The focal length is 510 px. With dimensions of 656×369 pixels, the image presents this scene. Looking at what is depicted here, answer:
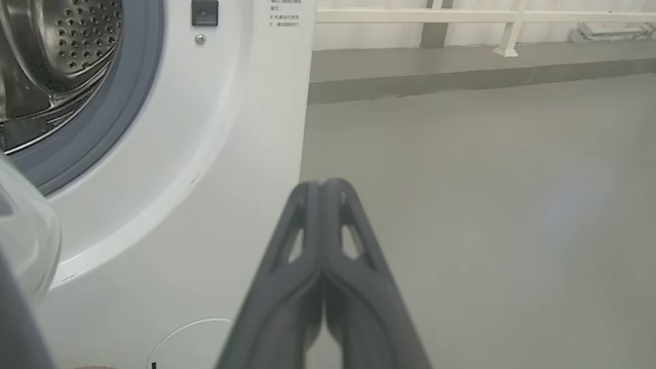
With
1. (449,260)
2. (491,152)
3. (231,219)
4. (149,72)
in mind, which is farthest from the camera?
(491,152)

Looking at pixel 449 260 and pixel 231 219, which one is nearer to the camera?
pixel 231 219

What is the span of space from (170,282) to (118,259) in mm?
61

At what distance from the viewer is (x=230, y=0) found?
40.3cm

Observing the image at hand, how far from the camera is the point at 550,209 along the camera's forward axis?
106.6 cm

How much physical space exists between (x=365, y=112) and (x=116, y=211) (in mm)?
990

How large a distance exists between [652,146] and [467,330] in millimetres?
965

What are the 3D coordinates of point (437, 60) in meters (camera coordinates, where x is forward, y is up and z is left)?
(1.604, 0.399, -0.355)

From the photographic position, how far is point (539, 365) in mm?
740

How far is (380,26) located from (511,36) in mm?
438

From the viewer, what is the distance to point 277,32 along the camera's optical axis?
427 millimetres

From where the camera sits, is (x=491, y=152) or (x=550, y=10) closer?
(x=491, y=152)

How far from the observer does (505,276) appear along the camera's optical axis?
0.883 meters

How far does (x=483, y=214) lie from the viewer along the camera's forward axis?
1029 millimetres

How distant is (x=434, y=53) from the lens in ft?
5.411

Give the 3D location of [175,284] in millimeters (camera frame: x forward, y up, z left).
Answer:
(522, -97, 151)

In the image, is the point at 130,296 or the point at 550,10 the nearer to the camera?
the point at 130,296

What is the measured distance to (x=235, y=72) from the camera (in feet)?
1.445

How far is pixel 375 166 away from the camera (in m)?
1.144

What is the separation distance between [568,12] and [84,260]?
163.3cm

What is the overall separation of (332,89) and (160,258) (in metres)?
0.976

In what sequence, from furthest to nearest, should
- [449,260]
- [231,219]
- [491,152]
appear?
[491,152] → [449,260] → [231,219]

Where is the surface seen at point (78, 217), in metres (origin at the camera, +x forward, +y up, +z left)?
(0.447, -0.028, 0.214)
